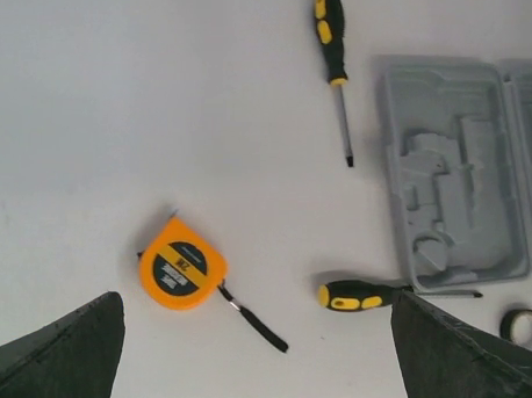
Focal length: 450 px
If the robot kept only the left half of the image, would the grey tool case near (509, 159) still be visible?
No

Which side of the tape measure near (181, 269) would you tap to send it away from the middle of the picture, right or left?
Right

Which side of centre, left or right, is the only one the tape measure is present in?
Left

